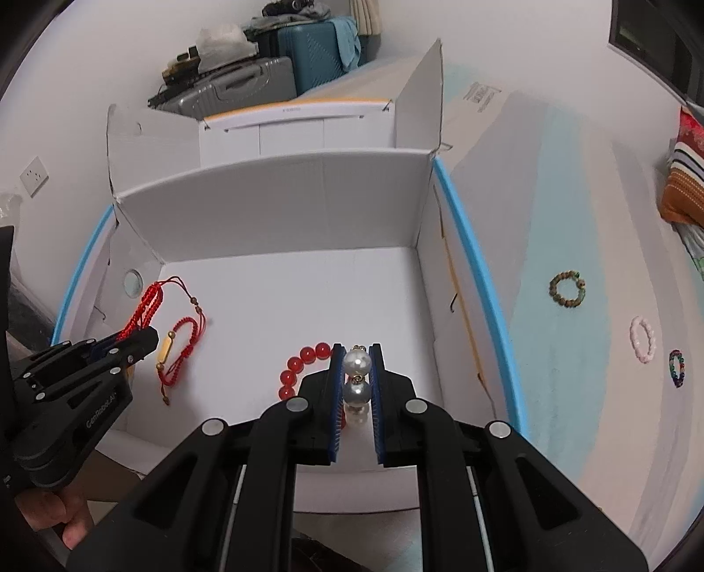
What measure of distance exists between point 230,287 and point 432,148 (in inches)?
9.72

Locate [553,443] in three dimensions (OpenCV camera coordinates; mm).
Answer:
(181, 146, 172)

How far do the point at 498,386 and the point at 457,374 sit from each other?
0.204 feet

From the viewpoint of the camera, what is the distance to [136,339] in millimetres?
136

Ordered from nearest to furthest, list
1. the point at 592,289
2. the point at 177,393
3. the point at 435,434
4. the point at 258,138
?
the point at 435,434
the point at 177,393
the point at 592,289
the point at 258,138

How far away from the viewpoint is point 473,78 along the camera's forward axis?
741 millimetres

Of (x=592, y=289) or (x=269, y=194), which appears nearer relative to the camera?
(x=269, y=194)

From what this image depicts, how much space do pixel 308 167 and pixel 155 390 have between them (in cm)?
26.9

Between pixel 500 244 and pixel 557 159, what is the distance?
0.442m

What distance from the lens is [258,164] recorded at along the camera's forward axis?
7.95 inches

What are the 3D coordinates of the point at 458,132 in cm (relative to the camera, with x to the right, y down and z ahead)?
(22.7, -35.1, 51.6)

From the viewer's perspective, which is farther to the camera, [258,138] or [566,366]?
[258,138]

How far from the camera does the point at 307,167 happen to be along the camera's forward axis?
0.210 meters

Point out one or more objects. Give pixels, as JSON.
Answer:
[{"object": "green-brown bead bracelet", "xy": [568, 288]}, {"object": "pink bracelet", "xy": [643, 339]}, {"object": "multicolour bracelet", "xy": [676, 368]}]

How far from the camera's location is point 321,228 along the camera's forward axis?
0.270 metres

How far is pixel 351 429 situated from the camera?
197 mm

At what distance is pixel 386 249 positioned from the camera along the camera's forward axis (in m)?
0.297

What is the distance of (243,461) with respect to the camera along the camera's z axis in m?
0.061
